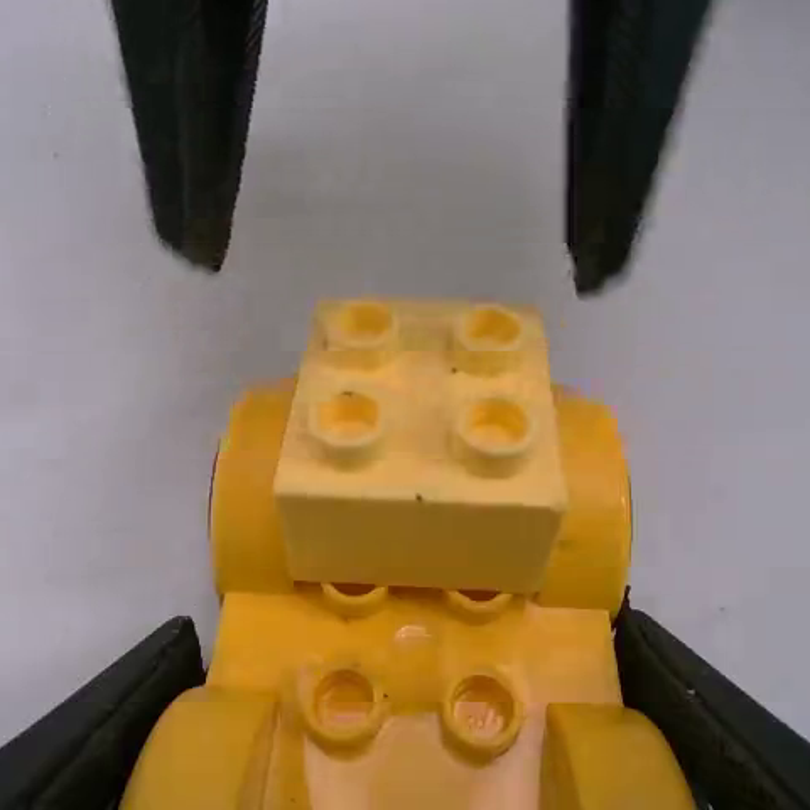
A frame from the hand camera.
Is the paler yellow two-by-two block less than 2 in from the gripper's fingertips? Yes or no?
yes
